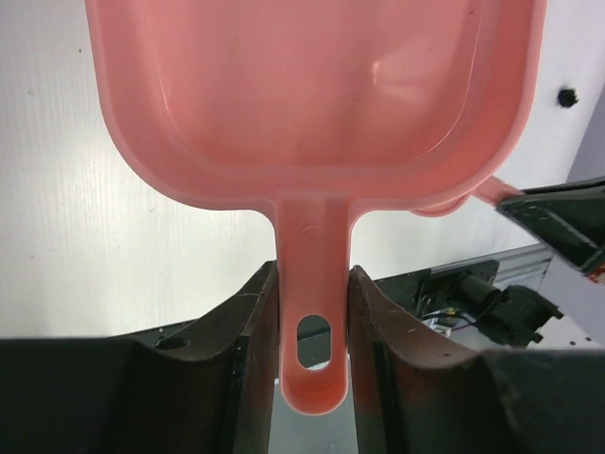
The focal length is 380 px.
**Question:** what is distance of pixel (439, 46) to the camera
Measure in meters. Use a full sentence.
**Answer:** The z-distance from the camera to pixel (439, 46) is 0.135 meters.

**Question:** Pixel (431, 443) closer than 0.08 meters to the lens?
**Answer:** Yep.

